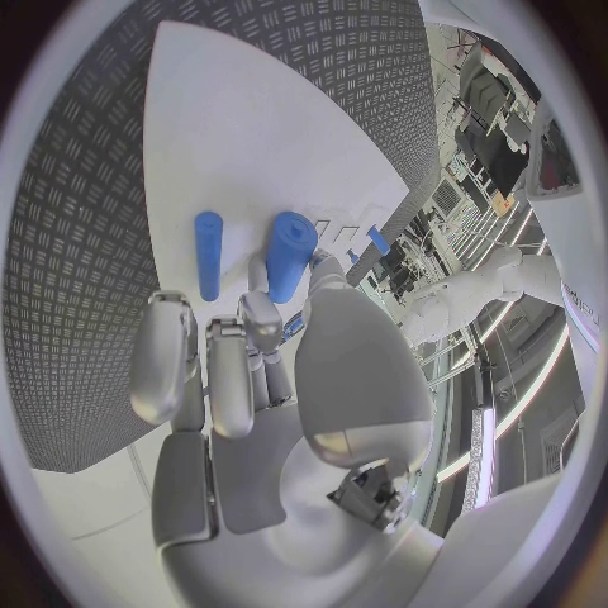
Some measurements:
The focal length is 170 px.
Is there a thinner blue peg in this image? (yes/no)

yes

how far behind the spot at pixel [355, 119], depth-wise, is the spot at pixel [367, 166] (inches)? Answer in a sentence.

The spot at pixel [367, 166] is more remote from the camera than the spot at pixel [355, 119] by 1.7 inches.

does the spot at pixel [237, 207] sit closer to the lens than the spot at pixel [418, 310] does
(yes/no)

yes

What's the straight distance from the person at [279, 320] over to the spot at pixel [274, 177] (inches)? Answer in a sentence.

I can't tell, because I don't see any person.

